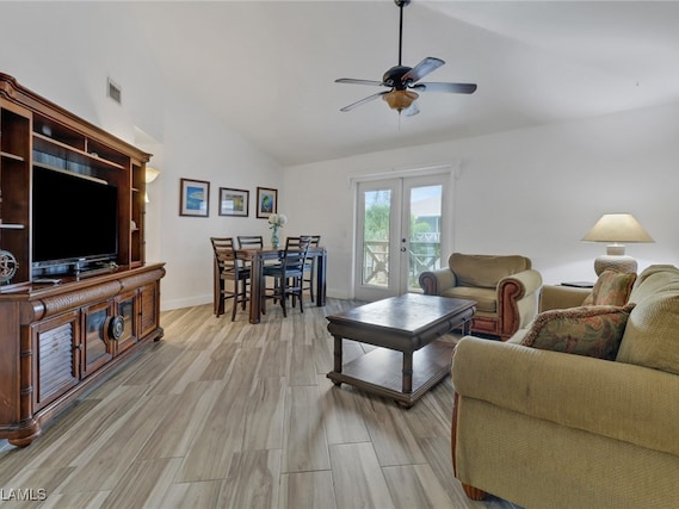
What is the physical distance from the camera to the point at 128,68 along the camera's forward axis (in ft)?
12.0

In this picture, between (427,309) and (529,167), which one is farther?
(529,167)

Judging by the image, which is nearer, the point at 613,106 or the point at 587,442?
the point at 587,442

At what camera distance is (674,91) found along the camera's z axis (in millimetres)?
3011

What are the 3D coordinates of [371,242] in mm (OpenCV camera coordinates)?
(521, -193, 5585)

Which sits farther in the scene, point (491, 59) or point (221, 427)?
point (491, 59)

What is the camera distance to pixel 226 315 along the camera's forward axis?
15.0 ft

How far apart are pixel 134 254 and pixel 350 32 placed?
288 centimetres

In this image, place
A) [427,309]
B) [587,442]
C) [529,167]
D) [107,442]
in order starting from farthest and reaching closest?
[529,167] → [427,309] → [107,442] → [587,442]

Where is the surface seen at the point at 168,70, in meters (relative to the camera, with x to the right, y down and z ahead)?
(-2.14, -2.31, 4.42)

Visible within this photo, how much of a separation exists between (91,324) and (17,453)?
784mm

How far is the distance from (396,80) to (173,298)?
4119mm

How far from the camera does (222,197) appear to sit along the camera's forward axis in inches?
217

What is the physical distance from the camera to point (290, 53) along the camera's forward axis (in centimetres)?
364

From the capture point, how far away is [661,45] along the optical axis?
2428 mm

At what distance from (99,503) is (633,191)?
4.65m

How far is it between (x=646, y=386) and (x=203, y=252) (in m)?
5.24

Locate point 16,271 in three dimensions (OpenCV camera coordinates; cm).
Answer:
(-173, 9, 190)

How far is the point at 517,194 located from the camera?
4.10 meters

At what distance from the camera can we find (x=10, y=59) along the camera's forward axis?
2.22 m

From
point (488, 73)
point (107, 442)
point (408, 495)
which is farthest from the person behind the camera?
point (488, 73)

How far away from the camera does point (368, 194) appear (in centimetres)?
559

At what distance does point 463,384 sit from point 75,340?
2221 mm
